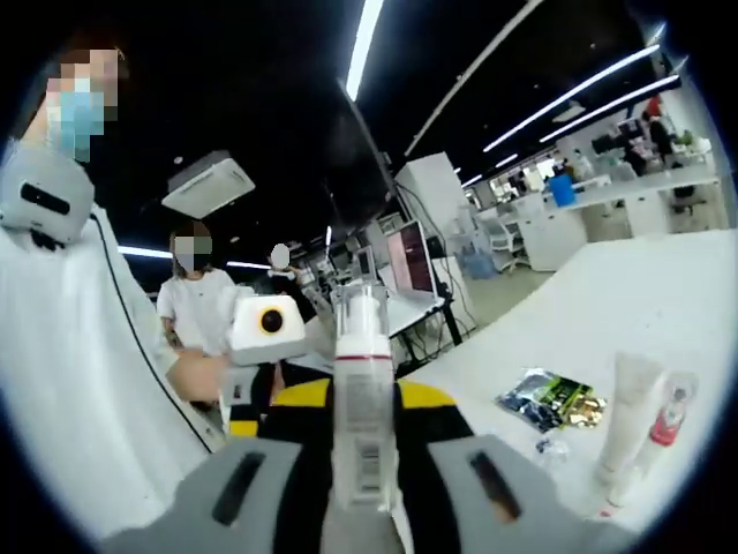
I'd like the distance from the camera to the spot at (564,234). Give it in feet. Tell me briefly.
Answer: The spot at (564,234) sits 6.4 ft from the camera.
Who is nearer to the camera, the spot at (198,210) or the spot at (442,444)? Use a full sentence.
Answer: When the spot at (198,210) and the spot at (442,444) are compared by distance to the camera, the closer is the spot at (442,444).
Estimate depth: the spot at (235,259). Give it in feet. Use a full sentence.
Answer: The spot at (235,259) has a depth from the camera of 15.5 ft.
For the spot at (542,263) and the spot at (465,451), which is farther from the camera? Use a full sentence.
Answer: Checking the spot at (542,263) against the spot at (465,451), the farther from the camera turns out to be the spot at (542,263).
Estimate the distance from the camera to the spot at (498,147). Give it in feet. Use a full sentence.
Answer: In this image, the depth of the spot at (498,147) is roughly 14.5 ft.
